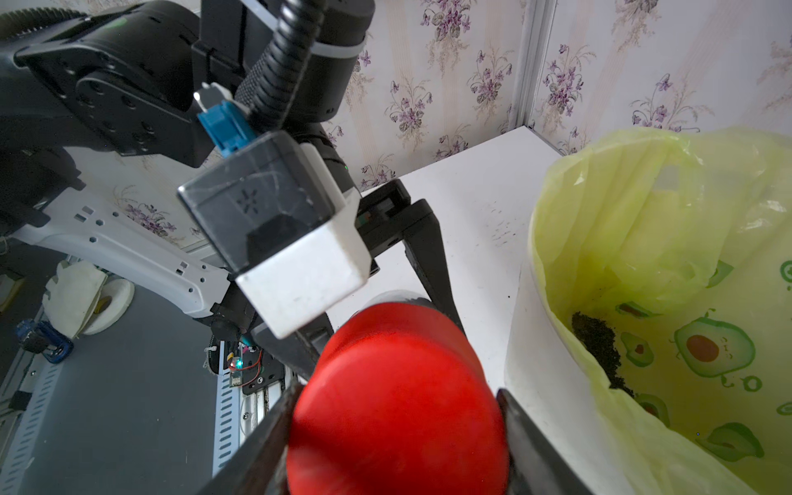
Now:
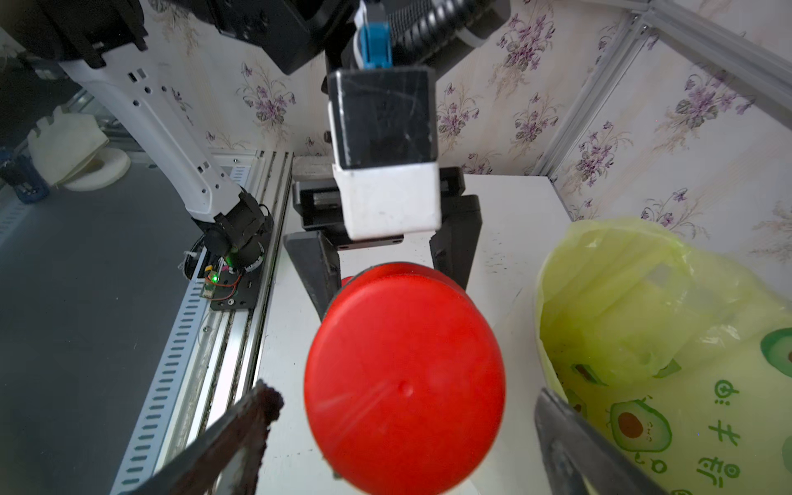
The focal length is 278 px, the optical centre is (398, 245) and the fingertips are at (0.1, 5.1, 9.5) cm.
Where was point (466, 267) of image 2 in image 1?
[443, 277]
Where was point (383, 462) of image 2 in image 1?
out of view
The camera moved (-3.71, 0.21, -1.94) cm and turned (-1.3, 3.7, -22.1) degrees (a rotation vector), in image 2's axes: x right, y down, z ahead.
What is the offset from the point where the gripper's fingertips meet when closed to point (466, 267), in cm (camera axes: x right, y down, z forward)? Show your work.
Same point in image 1: (443, 277)
Lens distortion: small
With the camera's turn undone = (443, 277) rotated by (1.3, -3.7, 22.1) degrees = (411, 282)
Shift in x = 411 − 466 = -55 px
Pixels from centre = 411 − 398 = 13 px
Depth = (focal length × move right − pixels from centre × move ahead) / shift = (278 × (-3.71) − 13 × (-1.94)) / (-55) = (-1031.38 − (-25.22)) / (-55) = -1006.16 / (-55) = 18.3 cm
Right of the camera ≈ 4.4 cm
Down from the camera ≈ 1.3 cm
Offset = (right, down, depth) − fingertips = (4.4, 1.3, 18.3) − (0.1, 5.1, 9.5) = (4.3, -3.8, 8.8) cm
Between the fingers? no
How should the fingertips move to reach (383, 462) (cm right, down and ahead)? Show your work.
Same point in image 1: out of view, so can't triangulate
Depth ≈ 8.2 cm
Right of the camera ≈ -0.5 cm
Down from the camera ≈ 6.0 cm
Offset = (right, down, depth) − fingertips = (-0.5, 6.0, 8.2) − (0.1, 5.1, 9.5) = (-0.6, 0.9, -1.3) cm
Between the fingers? yes
